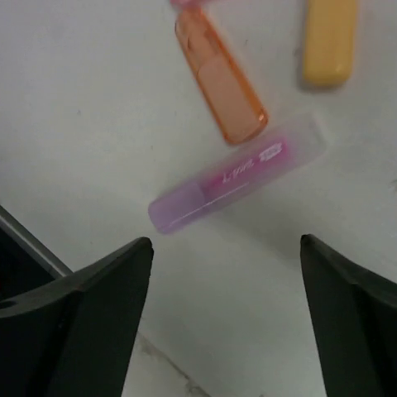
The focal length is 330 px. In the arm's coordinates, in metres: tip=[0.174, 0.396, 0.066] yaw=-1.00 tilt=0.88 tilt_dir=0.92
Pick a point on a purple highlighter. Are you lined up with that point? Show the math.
Purple highlighter: at (236, 182)
Going straight down, the gripper lands at: (258, 229)
Offset right in the image ≈ -0.010 m
Offset up in the image ≈ 0.028 m
Image right, in the arm's axes = (cos(yaw), sin(yaw)) = (cos(-1.00), sin(-1.00)) = (0.540, -0.841)
Image up, in the arm's axes = (-sin(yaw), cos(yaw)) = (0.841, 0.540)
Move = offset right × image right + offset up × image up = -0.010 × (0.540, -0.841) + 0.028 × (0.841, 0.540) = (0.018, 0.024) m
Goal = tip + move = (0.174, 0.396) + (0.018, 0.024) = (0.192, 0.420) m
Length of the move = √(0.018² + 0.024²) = 0.030 m
Lined up (within 0.02 m)? 0.030 ≥ 0.02, so no
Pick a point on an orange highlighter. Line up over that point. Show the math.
Orange highlighter: at (219, 74)
Going straight down, the gripper lands at: (258, 229)
Offset right in the image ≈ -0.018 m
Offset up in the image ≈ 0.087 m
Image right, in the arm's axes = (cos(yaw), sin(yaw)) = (cos(-1.00), sin(-1.00)) = (0.540, -0.841)
Image up, in the arm's axes = (-sin(yaw), cos(yaw)) = (0.841, 0.540)
Move = offset right × image right + offset up × image up = -0.018 × (0.540, -0.841) + 0.087 × (0.841, 0.540) = (0.063, 0.062) m
Goal = tip + move = (0.174, 0.396) + (0.063, 0.062) = (0.237, 0.458) m
Length of the move = √(0.063² + 0.062²) = 0.088 m
Already lined up (within 0.02 m)? 0.088 ≥ 0.02, so no
